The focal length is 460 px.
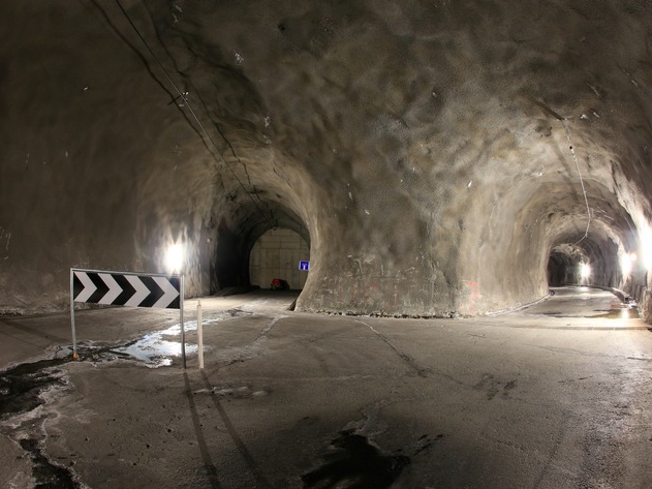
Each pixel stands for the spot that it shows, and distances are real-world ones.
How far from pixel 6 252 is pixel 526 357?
9.01 meters

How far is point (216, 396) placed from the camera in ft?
12.8

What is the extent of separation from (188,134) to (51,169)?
323cm

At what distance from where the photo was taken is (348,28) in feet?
23.4

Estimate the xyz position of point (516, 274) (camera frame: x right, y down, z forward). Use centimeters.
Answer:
(530, 84, 1296)

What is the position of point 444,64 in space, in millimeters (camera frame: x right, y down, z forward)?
(1844, -2794, 7207)

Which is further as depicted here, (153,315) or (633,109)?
(153,315)

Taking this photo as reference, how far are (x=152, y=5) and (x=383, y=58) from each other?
3702 millimetres

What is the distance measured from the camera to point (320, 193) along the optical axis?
10492mm

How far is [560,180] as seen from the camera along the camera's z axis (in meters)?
10.7

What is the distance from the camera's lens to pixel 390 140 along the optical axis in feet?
28.9

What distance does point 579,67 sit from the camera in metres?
6.08

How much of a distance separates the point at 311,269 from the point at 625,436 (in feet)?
27.7

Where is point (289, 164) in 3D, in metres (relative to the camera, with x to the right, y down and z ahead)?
(-0.88, -1.93, 11.20)

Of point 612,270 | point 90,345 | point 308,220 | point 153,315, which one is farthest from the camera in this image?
point 612,270

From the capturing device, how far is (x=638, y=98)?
5724 millimetres

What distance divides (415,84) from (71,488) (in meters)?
7.24

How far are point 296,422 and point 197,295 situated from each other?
510 inches

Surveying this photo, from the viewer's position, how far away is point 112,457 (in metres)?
2.74

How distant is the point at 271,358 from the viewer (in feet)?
17.6

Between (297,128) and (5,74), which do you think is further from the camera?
(297,128)

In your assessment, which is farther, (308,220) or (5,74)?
(308,220)

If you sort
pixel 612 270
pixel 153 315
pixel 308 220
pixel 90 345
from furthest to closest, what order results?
pixel 612 270, pixel 308 220, pixel 153 315, pixel 90 345
